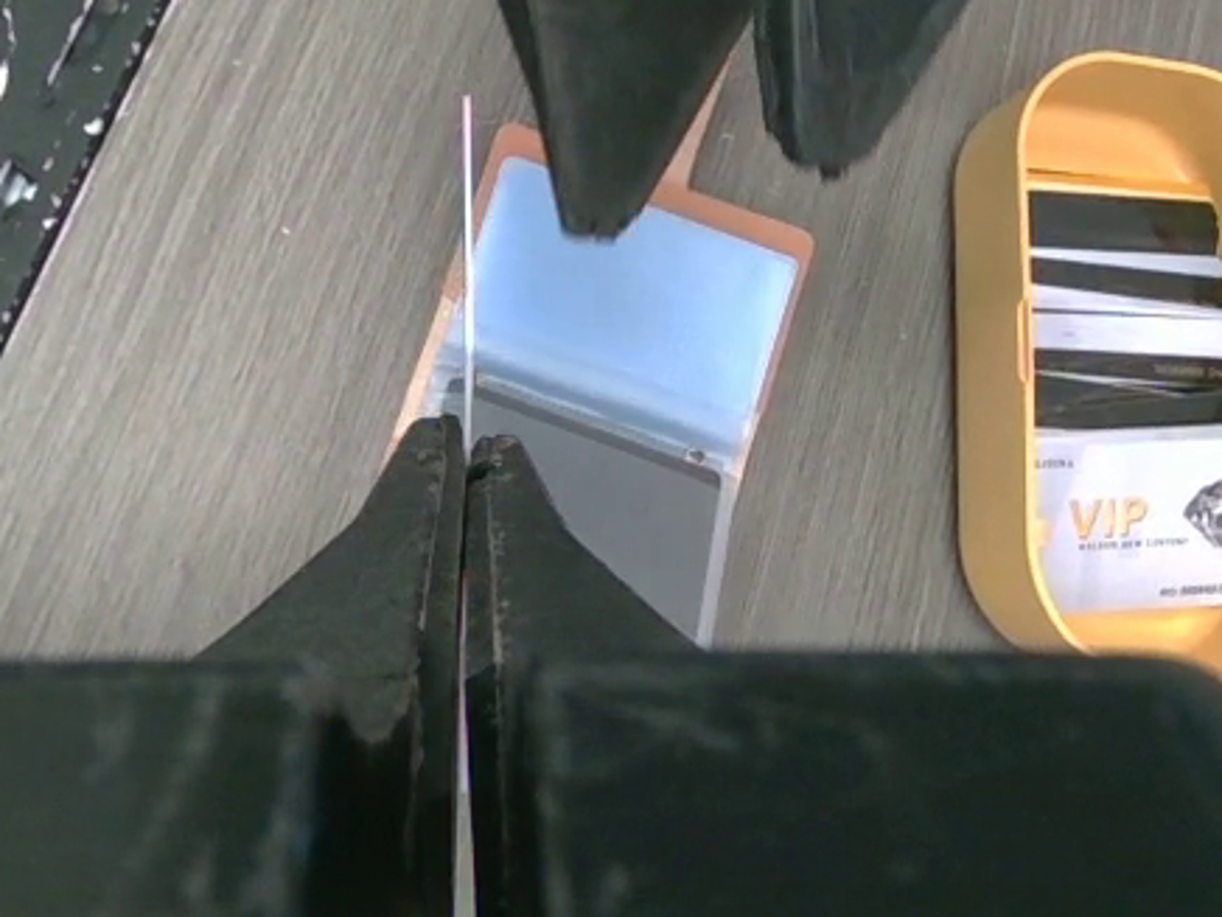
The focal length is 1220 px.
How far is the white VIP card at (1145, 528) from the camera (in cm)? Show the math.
Real size ≈ 5.6 cm
Opposite edges: (1141, 431), (1149, 607)
Apparent size = √((1149 - 1141)² + (607 - 431)²) = 176 px
Depth = focal length × real size / apparent size = 1220 × 5.6 / 176 = 38.8 cm
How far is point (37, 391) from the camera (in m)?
0.332
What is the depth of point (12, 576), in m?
0.322
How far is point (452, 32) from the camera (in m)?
0.377
